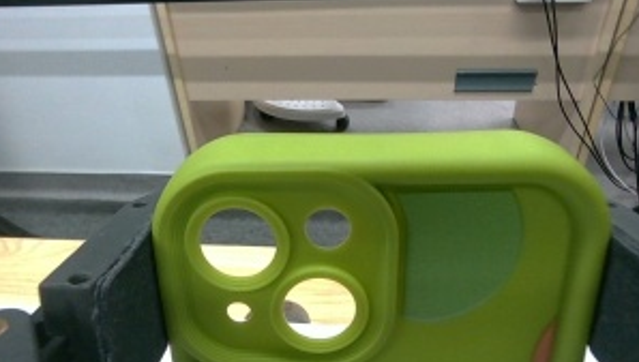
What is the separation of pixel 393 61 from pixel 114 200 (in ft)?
3.352

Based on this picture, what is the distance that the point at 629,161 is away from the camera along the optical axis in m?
1.463

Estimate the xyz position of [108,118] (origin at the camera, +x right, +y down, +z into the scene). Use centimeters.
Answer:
(-65.3, -19.3, 145.0)

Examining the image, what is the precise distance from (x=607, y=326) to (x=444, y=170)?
0.041 m

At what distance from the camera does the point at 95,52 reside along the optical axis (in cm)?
133.0

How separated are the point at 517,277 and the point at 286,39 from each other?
126.9cm

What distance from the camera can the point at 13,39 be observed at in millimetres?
1338

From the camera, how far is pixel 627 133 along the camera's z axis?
1449 mm

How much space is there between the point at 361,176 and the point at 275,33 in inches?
49.83

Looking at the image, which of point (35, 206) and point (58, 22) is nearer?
point (58, 22)

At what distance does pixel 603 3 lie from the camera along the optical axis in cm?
112.8

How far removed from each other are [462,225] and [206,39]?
4.374 ft

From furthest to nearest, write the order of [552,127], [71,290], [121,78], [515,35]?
[552,127], [121,78], [515,35], [71,290]

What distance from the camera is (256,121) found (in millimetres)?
1995

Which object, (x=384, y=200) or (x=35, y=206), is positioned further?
(x=35, y=206)

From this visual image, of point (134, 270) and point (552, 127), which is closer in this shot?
point (134, 270)

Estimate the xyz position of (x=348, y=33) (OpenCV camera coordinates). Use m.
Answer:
(0.078, -0.395, 1.245)

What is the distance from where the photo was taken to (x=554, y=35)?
1.169 m

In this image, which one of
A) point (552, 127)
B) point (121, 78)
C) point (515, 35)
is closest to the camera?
point (515, 35)

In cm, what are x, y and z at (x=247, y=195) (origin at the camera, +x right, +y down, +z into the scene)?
(-1.2, 0.2, 7.6)

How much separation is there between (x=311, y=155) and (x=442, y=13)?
1.233 m

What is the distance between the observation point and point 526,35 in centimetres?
119.3

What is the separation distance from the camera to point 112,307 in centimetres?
6.6
